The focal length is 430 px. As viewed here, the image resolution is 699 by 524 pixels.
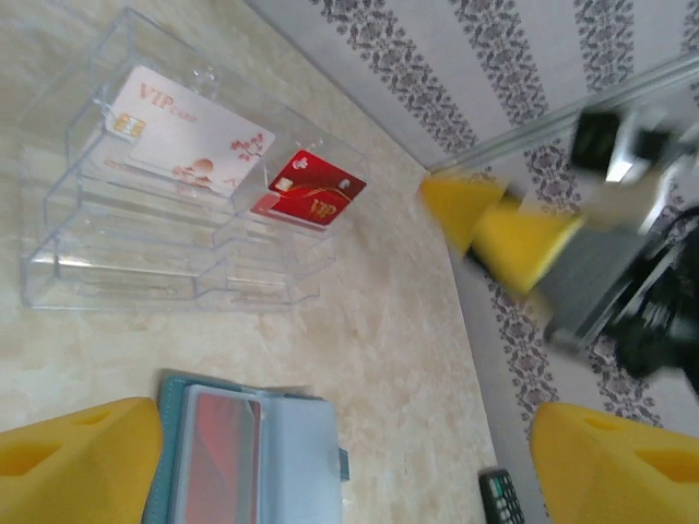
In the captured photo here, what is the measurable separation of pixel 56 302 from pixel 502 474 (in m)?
0.656

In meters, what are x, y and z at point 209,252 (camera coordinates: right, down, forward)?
(-0.094, -0.009, 0.303)

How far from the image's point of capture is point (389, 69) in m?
0.630

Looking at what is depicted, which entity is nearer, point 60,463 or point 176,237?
point 60,463

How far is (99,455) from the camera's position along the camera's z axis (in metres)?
0.073

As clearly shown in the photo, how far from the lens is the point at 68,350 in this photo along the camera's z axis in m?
0.207

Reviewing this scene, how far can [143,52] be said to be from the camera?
30.7 centimetres

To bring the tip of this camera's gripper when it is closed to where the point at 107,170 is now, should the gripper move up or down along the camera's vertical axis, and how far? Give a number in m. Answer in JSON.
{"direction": "up", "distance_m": 0.079}

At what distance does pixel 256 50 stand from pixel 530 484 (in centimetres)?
77.3

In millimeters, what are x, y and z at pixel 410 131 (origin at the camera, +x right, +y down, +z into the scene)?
(124, -245, 783)

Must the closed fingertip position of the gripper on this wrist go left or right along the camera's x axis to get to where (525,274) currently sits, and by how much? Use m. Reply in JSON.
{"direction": "right", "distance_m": 0.080}

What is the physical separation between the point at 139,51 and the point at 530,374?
745 mm

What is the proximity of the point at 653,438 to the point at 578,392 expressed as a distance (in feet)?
2.447

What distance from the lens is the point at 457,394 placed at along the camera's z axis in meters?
0.626

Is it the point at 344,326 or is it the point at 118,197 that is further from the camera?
the point at 344,326

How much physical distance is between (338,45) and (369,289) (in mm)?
335

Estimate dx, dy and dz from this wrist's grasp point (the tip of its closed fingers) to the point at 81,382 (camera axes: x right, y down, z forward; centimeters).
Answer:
(-12.9, 2.3, 11.5)

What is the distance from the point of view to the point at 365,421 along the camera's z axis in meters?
0.405

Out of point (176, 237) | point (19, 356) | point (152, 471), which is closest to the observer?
point (152, 471)

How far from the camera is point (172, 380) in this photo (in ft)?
0.795

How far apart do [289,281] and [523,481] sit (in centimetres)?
61.6

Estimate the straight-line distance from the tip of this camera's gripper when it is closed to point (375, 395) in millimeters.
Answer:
356

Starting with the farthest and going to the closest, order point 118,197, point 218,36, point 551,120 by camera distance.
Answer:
point 551,120 → point 218,36 → point 118,197

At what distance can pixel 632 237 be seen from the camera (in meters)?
0.187

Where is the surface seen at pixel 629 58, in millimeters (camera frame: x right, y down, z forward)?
(461, -333, 681)

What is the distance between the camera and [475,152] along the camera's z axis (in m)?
0.866

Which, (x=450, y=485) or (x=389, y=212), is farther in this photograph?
(x=389, y=212)
